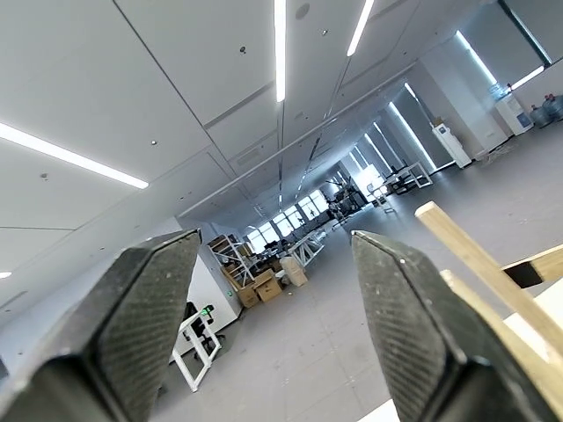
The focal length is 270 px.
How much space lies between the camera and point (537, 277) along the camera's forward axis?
0.24 m

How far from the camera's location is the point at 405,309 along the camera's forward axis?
0.207ft

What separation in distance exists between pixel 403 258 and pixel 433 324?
0.062 feet

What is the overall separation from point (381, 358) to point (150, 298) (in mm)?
66

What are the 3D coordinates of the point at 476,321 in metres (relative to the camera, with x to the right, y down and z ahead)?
(0.039, 0.019, 0.054)

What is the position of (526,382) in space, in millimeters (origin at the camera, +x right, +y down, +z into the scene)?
(40, 26, 43)

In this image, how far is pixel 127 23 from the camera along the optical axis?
1633 mm

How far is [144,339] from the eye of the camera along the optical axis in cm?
6.5

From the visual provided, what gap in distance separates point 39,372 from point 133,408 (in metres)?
0.03

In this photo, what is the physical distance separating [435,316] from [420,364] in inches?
0.48

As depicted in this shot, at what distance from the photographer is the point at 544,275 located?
0.788ft

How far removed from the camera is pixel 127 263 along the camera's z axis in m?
0.07

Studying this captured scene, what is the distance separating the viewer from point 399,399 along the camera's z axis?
0.07 m

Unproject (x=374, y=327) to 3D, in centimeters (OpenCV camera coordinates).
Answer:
(2.9, 3.2, 8.3)

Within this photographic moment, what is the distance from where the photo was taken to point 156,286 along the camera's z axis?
7.0cm

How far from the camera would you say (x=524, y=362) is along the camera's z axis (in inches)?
9.13

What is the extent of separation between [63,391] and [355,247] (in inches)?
3.37
